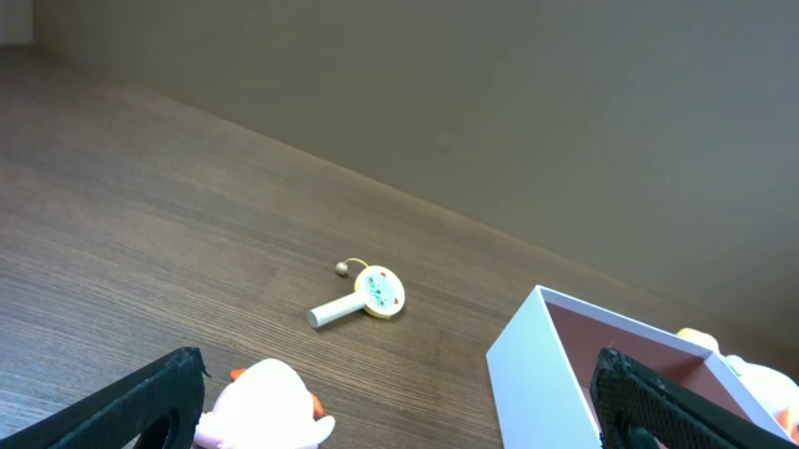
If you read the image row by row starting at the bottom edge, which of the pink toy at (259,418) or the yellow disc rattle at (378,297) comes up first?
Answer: The pink toy
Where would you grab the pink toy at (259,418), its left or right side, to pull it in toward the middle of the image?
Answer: Right
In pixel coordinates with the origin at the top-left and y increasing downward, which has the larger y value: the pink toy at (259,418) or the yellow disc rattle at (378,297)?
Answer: The pink toy
